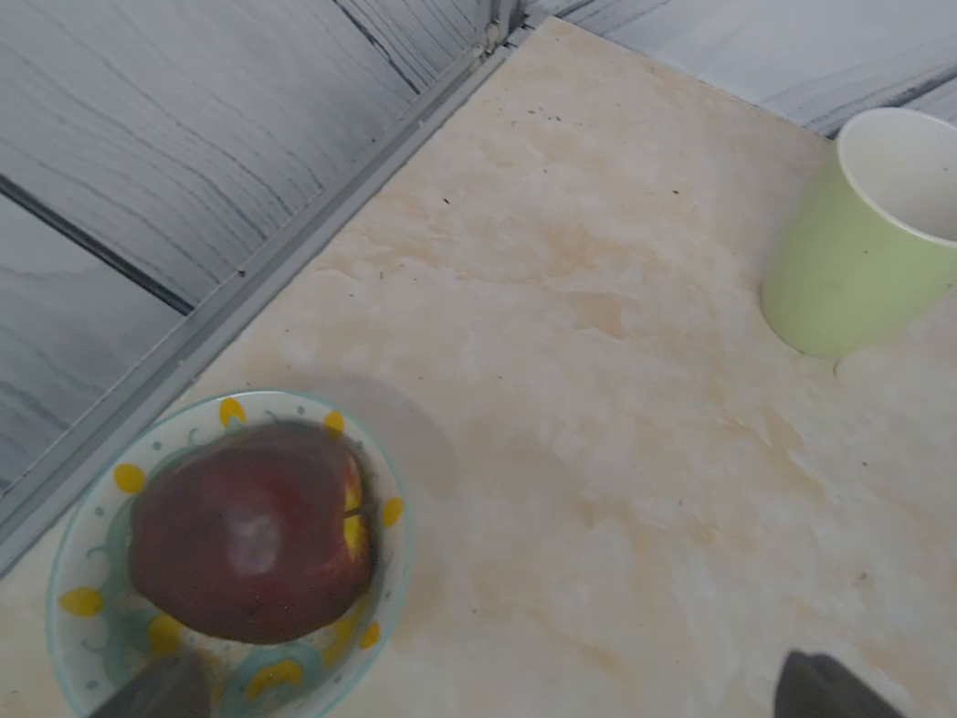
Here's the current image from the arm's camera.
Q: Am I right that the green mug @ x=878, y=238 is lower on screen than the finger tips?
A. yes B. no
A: B. no
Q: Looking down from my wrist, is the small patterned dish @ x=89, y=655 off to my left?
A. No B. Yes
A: B. Yes
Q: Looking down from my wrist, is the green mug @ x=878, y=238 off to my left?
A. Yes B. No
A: B. No
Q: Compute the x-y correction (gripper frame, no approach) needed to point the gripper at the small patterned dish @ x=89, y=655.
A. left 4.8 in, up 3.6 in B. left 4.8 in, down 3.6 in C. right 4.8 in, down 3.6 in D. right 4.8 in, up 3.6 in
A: B. left 4.8 in, down 3.6 in
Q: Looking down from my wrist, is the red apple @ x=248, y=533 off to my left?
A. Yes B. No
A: A. Yes
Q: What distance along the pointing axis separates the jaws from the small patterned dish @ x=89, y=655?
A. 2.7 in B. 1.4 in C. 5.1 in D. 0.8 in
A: A. 2.7 in
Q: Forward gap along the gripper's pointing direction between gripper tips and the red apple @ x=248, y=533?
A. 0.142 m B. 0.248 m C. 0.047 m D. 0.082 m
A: D. 0.082 m
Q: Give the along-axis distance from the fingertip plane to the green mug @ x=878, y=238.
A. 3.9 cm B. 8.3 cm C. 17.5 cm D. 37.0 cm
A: C. 17.5 cm
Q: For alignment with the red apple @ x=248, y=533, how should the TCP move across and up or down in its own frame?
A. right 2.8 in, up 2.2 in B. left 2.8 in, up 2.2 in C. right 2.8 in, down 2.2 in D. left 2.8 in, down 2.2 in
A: D. left 2.8 in, down 2.2 in
